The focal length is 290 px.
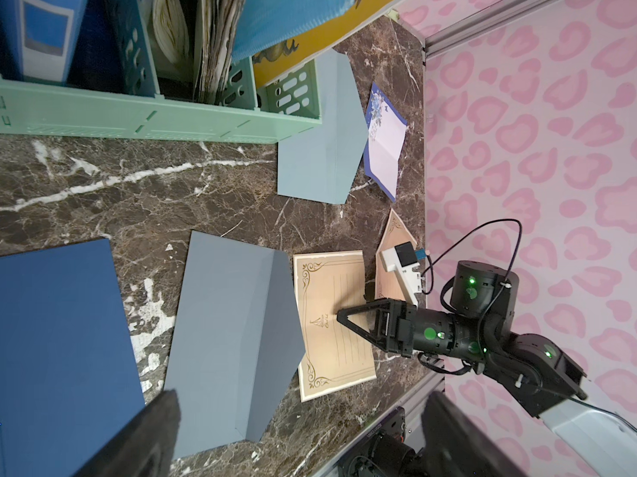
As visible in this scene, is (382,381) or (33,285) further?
(382,381)

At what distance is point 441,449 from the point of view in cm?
8.5

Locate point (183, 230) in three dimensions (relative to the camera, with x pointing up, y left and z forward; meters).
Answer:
(0.007, 0.140, 0.291)

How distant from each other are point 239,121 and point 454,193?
2.017 feet

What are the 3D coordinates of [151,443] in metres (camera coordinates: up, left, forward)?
(-0.049, 0.042, 0.071)

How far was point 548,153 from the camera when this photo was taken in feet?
1.968

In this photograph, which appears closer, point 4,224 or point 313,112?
point 4,224

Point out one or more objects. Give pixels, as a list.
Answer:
- tan envelope (393, 241)

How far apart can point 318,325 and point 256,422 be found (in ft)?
0.471

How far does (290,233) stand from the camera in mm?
393

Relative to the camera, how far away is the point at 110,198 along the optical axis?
0.247 metres

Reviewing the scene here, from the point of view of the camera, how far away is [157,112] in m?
0.208

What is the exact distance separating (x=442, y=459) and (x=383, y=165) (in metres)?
0.506

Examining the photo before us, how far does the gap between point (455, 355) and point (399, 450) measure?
22.5cm

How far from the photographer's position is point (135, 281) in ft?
0.855

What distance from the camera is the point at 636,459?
0.298m

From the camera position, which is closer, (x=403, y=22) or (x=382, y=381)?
(x=382, y=381)

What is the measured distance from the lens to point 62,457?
223mm
